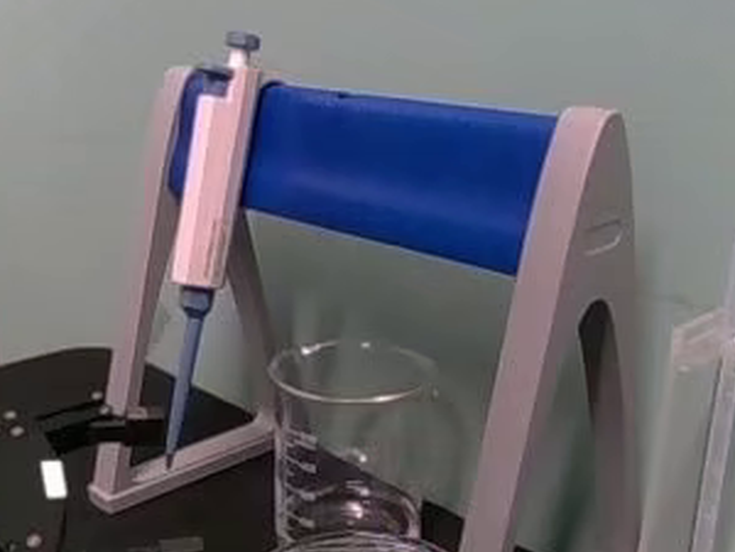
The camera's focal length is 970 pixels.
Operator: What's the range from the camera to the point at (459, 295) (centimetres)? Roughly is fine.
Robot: About 59cm.
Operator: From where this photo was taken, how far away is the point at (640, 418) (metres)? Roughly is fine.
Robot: About 0.50m.
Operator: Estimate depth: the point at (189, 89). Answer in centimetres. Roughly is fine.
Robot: About 55cm.
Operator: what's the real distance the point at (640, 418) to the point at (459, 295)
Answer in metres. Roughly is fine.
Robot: About 0.14m.
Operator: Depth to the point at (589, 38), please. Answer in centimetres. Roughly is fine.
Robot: About 49cm.
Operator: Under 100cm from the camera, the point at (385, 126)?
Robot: Yes.
